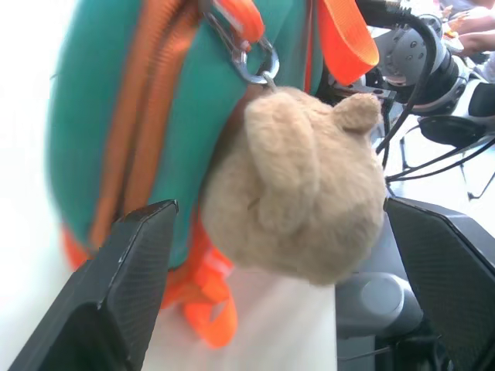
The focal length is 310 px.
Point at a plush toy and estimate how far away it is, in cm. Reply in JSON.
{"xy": [292, 191], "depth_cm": 9.2}
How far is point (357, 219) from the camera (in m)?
0.101
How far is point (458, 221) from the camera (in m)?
0.073
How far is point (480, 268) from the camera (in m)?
0.062
